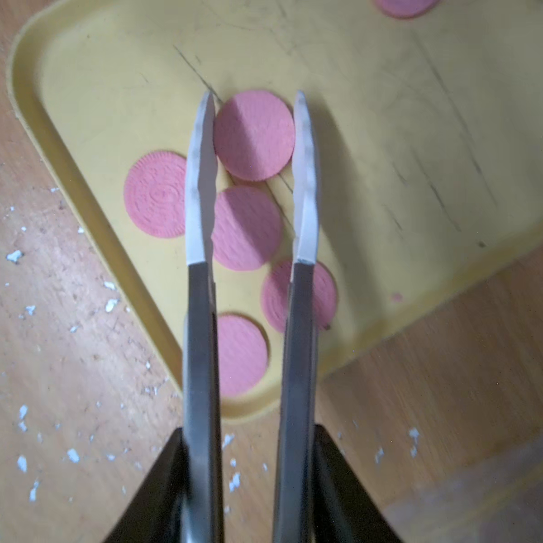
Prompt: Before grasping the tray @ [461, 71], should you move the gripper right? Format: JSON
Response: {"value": true}

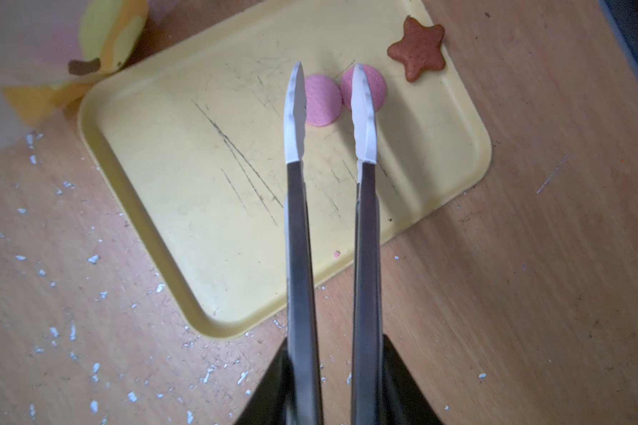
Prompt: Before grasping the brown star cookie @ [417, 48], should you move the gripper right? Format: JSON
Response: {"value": true}

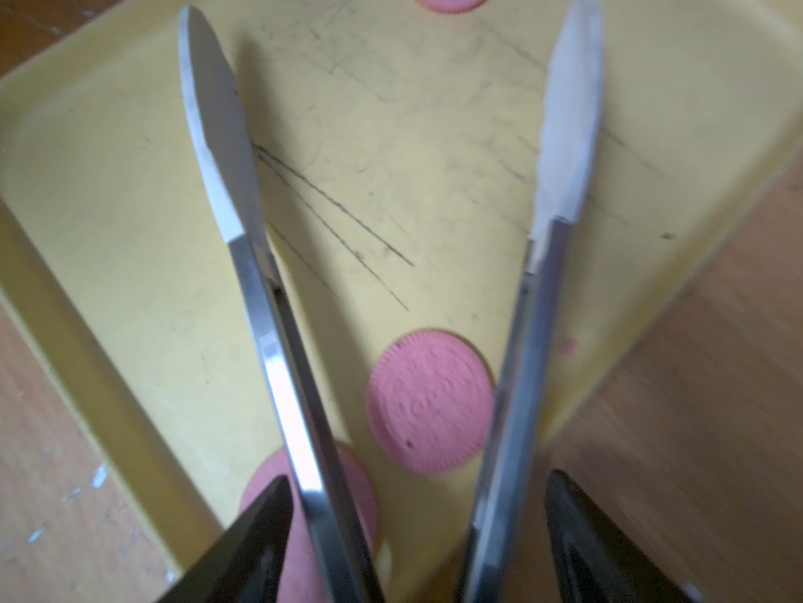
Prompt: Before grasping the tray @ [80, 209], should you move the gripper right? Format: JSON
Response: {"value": false}

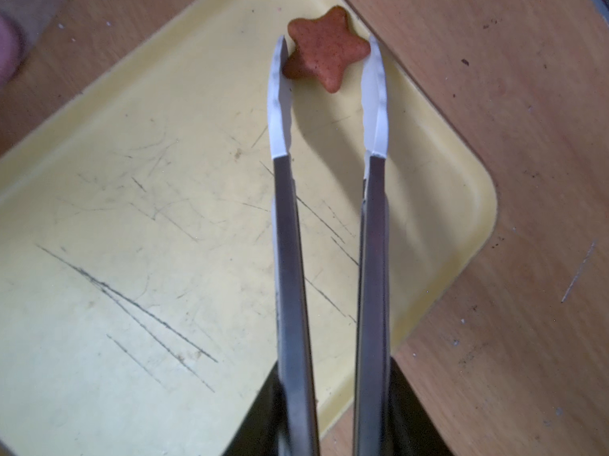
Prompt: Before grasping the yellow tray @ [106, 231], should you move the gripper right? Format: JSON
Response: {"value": false}

